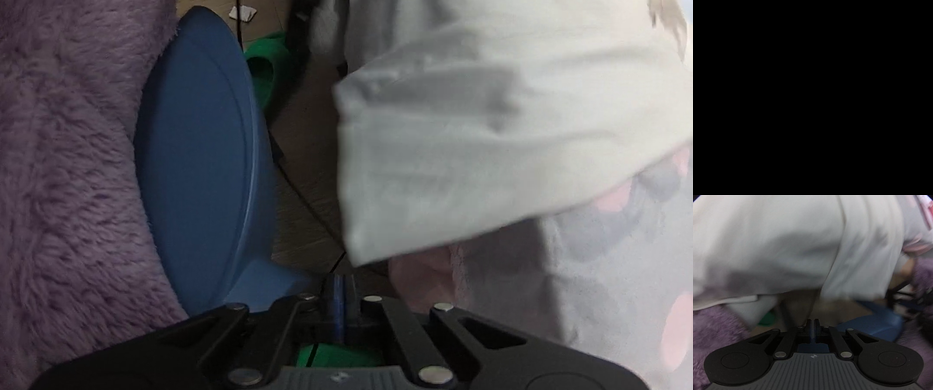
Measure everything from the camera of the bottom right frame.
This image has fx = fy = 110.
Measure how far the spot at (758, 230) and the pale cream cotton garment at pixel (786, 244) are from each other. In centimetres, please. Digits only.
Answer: 2.8
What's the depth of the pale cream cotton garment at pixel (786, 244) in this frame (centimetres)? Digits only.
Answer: 8.9
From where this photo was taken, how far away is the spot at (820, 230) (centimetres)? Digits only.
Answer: 8.7
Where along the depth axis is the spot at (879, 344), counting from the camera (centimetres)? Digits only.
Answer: 6.2
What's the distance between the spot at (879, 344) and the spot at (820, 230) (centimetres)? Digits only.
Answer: 10.2
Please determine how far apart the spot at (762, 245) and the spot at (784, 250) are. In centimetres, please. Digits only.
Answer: 2.1
